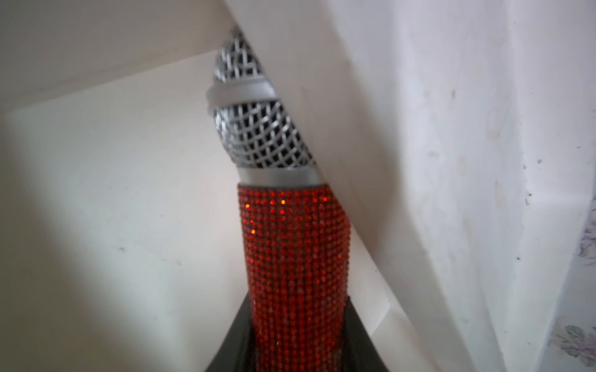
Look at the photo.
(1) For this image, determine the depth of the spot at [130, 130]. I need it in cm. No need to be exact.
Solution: 9 centimeters
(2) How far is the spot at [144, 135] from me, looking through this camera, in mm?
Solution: 93 millimeters
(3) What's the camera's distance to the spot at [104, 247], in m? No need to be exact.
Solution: 0.09 meters
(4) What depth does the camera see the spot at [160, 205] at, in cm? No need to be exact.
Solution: 10 centimeters
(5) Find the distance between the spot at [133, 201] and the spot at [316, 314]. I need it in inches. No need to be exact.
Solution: 4 inches
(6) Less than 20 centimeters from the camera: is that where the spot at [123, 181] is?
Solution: yep
